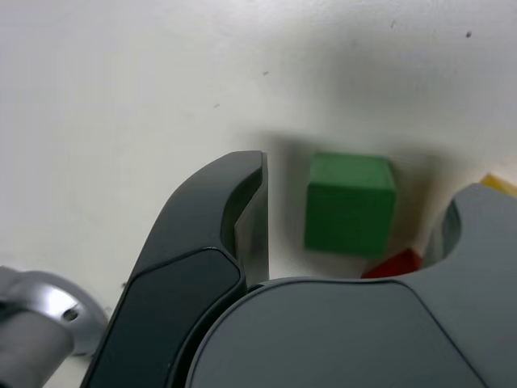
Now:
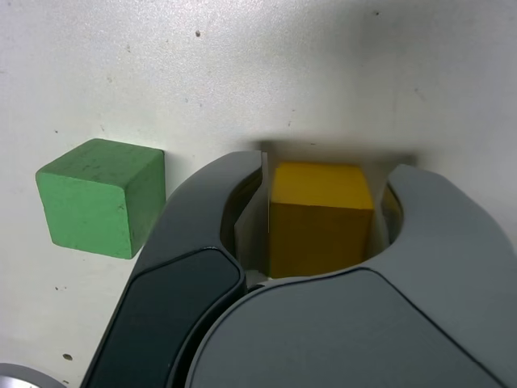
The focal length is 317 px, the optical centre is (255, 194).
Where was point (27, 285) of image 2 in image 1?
[126, 207]
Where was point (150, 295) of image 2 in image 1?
on the gripper
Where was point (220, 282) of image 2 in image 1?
on the gripper
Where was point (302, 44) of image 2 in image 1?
out of view
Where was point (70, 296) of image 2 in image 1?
hidden
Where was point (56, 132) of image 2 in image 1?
[267, 67]
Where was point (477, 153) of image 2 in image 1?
out of view
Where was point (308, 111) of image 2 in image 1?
out of view
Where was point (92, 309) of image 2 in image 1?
hidden
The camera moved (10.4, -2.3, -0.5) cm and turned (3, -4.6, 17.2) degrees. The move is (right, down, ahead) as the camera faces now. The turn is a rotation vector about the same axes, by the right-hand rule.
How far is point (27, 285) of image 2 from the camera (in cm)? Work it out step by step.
In image 1: (126, 207)
Lens distortion: small
With the camera's turn undone = (126, 207) rotated by (-3, 4.6, -17.2) degrees = (165, 256)
Disparity in x = 165 - 27 = 138 px
Pixels from centre = 165 - 255 = -90 px
Depth = (focal length × move right - pixels from centre × move ahead) / disparity = (317 × 10.4 - (-90) × (-0.5)) / 138 = (3296.8 - 45) / 138 = 3251.8 / 138 = 23.6 cm
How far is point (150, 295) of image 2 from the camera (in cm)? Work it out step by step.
In image 1: it moves with the camera, so can't triangulate
Depth ≈ 6.8 cm
